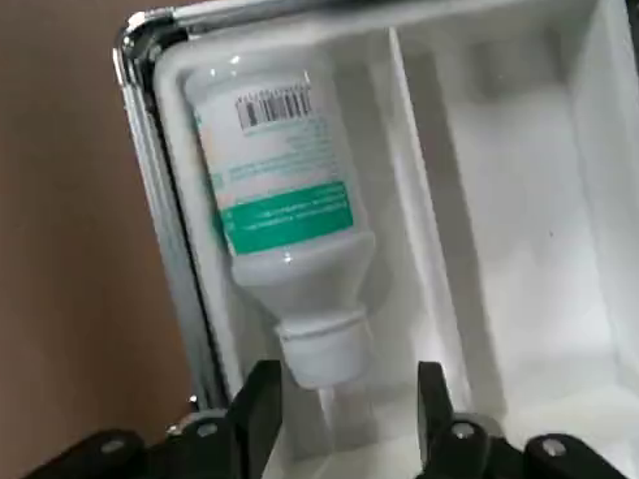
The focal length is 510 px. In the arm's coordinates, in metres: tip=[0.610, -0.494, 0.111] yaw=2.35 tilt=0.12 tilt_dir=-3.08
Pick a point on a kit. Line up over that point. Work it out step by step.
Kit: pixel (530, 163)
Going straight down, the gripper lands at: (349, 385)
Offset right in the picture ≈ 0.067 m
Offset up in the picture ≈ 0.070 m
Picture right, in the arm's axes = (cos(yaw), sin(yaw)) = (cos(2.35), sin(2.35)) = (-0.703, 0.711)
Picture up, in the arm's axes = (-sin(yaw), cos(yaw)) = (-0.711, -0.703)
Move = offset right · picture right + offset up · picture up = 0.067 · (-0.703, 0.711) + 0.070 · (-0.711, -0.703) = (-0.097, -0.002) m
Target = tip + move = (0.610, -0.494) + (-0.097, -0.002) = (0.513, -0.496) m
Length of the move = √((-0.097)² + (-0.002)²) = 0.097 m
Lined up already (within 0.02 m)? 0.097 ≥ 0.02, so no
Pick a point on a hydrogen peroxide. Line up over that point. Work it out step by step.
Hydrogen peroxide: pixel (283, 195)
Going straight down, the gripper lands at: (349, 385)
Offset right in the picture ≈ -0.018 m
Offset up in the picture ≈ 0.059 m
Picture right, in the arm's axes = (cos(yaw), sin(yaw)) = (cos(2.35), sin(2.35)) = (-0.703, 0.711)
Picture up, in the arm's axes = (-sin(yaw), cos(yaw)) = (-0.711, -0.703)
Move = offset right · picture right + offset up · picture up = -0.018 · (-0.703, 0.711) + 0.059 · (-0.711, -0.703) = (-0.029, -0.054) m
Target = tip + move = (0.610, -0.494) + (-0.029, -0.054) = (0.581, -0.548) m
Length of the move = √((-0.029)² + (-0.054)²) = 0.061 m
Lined up already (within 0.02 m)? 0.061 ≥ 0.02, so no
